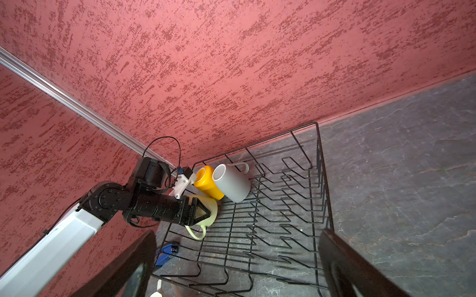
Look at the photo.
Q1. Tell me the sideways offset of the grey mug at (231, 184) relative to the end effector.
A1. Left by 0.5cm.

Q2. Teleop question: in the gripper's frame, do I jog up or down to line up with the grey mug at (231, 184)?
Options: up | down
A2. down

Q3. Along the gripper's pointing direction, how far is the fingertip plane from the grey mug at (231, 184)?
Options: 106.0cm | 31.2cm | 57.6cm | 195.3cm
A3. 31.2cm

